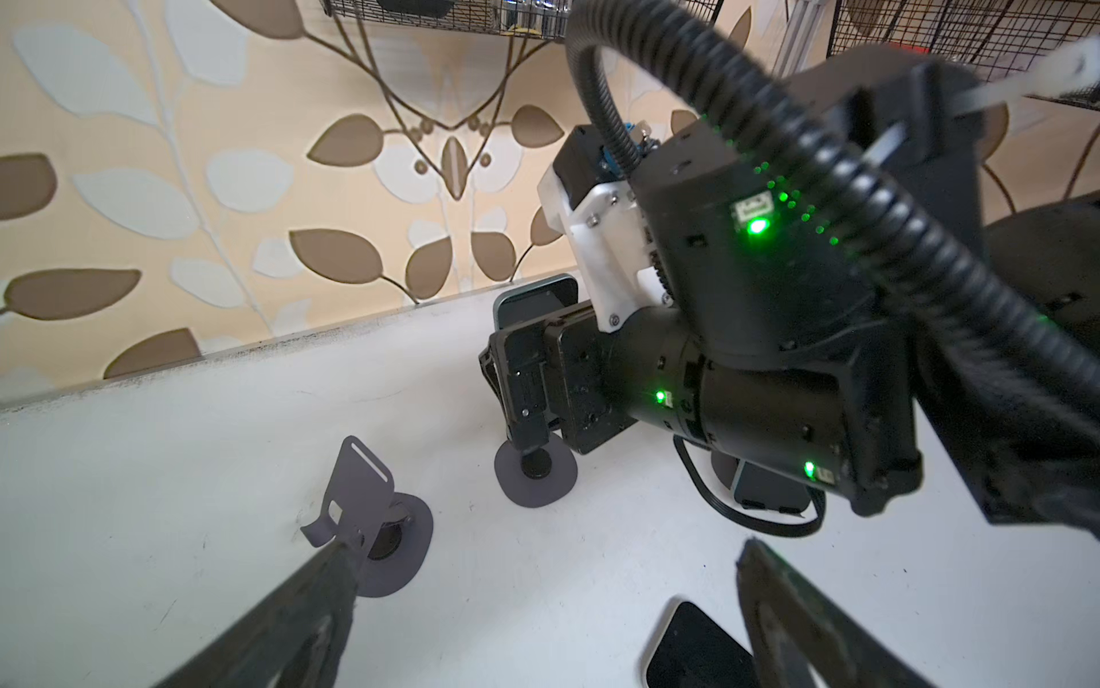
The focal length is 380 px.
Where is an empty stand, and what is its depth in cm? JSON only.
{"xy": [356, 494], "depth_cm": 27.9}
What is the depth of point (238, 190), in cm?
42.4
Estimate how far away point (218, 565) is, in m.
0.318
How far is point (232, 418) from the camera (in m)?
0.419
